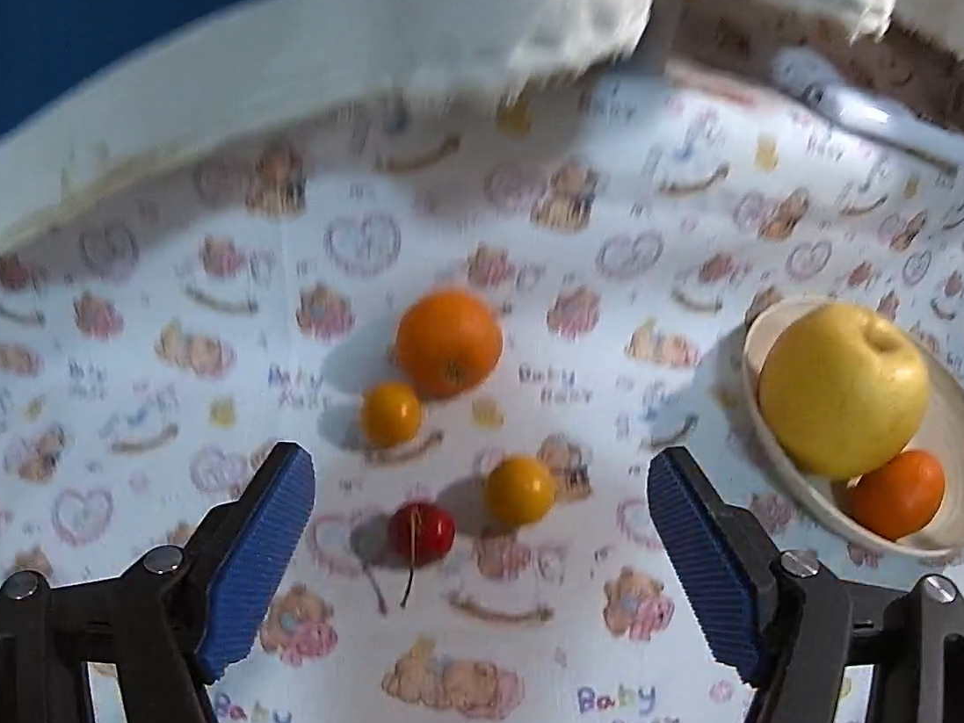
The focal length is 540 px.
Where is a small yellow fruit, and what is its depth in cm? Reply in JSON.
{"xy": [519, 488], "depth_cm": 20.3}
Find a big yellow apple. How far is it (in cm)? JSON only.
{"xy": [842, 390], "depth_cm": 18.9}
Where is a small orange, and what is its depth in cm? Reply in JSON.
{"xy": [899, 493], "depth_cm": 17.9}
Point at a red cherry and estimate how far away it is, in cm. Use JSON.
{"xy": [423, 532], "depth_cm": 19.1}
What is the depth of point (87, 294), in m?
0.234
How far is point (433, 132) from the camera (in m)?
0.221
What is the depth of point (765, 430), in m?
0.226
